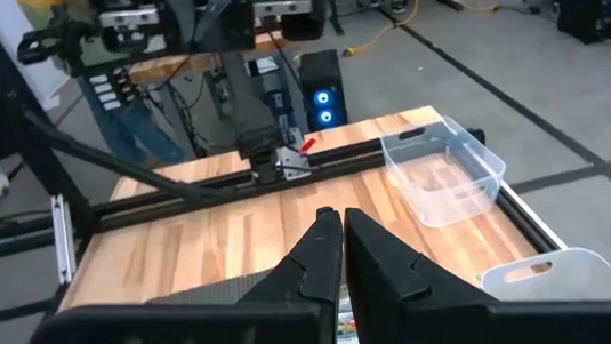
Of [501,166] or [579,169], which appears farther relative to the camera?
[579,169]

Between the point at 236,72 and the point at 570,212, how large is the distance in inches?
64.95

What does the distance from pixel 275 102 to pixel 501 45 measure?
7.534 feet

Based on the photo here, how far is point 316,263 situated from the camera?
0.236 feet

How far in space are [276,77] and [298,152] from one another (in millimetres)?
1406

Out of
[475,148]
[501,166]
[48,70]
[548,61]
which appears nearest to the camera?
[501,166]

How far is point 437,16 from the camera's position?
4.136 m

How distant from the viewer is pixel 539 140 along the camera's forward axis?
6.744 feet

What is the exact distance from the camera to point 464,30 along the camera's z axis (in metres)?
3.621

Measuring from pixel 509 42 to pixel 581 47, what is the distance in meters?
0.536

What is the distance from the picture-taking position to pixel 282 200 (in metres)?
0.712

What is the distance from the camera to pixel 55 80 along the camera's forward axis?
384.3 centimetres

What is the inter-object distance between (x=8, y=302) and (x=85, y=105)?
2389 mm

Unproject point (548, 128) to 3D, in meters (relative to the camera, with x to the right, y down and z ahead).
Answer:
(1.424, -0.254, 2.127)

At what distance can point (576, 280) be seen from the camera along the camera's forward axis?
0.432 m

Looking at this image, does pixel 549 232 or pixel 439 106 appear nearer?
pixel 549 232

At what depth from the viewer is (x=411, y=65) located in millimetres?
3182

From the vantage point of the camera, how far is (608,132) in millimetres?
1998

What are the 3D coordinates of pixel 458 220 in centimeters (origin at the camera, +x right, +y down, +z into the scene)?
(24.4, 7.6, 58.9)

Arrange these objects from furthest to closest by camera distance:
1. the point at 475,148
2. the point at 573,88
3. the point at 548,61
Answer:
the point at 548,61 → the point at 573,88 → the point at 475,148

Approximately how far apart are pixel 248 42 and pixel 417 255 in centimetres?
26.6

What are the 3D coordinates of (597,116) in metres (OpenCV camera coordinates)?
(1.723, -0.329, 2.128)

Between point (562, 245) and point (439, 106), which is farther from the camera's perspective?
point (439, 106)
